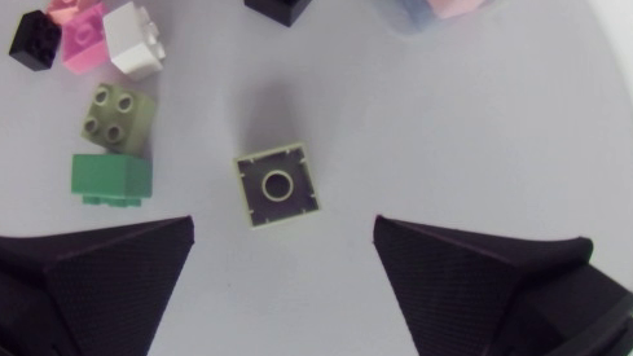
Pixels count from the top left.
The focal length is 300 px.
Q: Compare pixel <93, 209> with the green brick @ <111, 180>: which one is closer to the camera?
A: green brick @ <111, 180>
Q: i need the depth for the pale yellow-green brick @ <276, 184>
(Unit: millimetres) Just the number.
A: 126
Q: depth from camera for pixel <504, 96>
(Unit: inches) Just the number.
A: 6.8
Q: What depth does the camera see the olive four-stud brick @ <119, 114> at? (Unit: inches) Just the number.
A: 4.6
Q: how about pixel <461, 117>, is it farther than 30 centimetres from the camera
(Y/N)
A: N
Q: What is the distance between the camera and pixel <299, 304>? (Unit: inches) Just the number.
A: 5.7
